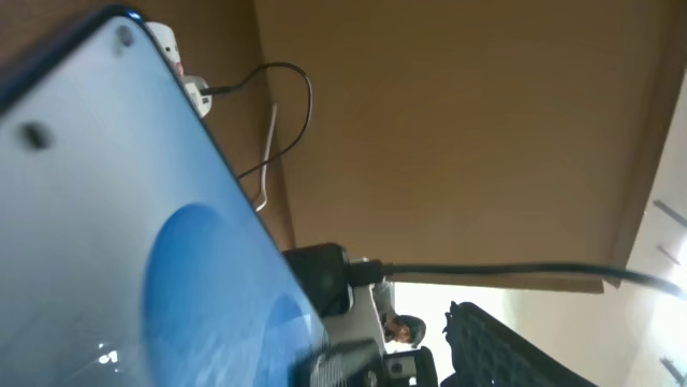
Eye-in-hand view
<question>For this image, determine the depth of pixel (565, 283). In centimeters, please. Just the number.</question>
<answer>83.7</answer>
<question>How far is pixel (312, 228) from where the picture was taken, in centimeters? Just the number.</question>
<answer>90.4</answer>
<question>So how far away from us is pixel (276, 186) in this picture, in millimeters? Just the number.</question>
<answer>798</answer>
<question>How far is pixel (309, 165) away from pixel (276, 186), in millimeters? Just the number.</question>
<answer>95</answer>
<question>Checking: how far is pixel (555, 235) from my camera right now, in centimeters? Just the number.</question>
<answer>78.7</answer>
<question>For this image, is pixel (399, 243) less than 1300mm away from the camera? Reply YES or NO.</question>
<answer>YES</answer>
